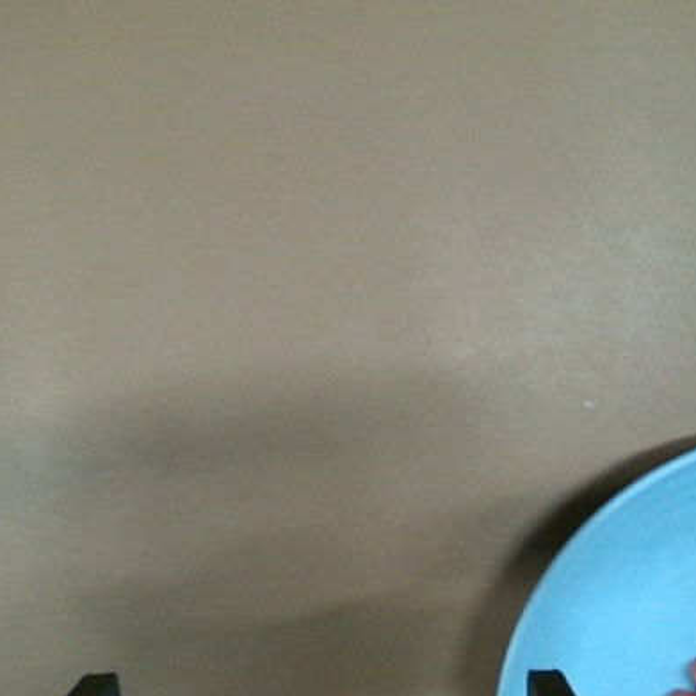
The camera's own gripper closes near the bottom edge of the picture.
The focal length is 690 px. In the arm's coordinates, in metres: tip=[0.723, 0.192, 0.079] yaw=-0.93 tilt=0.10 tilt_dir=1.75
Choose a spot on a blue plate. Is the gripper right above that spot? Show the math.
Blue plate: at (661, 568)
Where the gripper would land: (359, 581)
Error right in the picture ≈ 0.103 m
Error up in the picture ≈ 0.007 m
Picture right, in the arm's axes = (cos(yaw), sin(yaw)) = (cos(-0.93), sin(-0.93)) = (0.598, -0.802)
Picture up, in the arm's axes = (-sin(yaw), cos(yaw)) = (0.802, 0.598)
Move = error right × picture right + error up × picture up = 0.103 × (0.598, -0.802) + 0.007 × (0.802, 0.598) = (0.067, -0.078) m
New position = tip + move = (0.723, 0.192) + (0.067, -0.078) = (0.790, 0.114) m
Length of the move = √(0.067² + (-0.078)²) = 0.103 m
Lined up (within 0.02 m)? 0.103 ≥ 0.02, so no
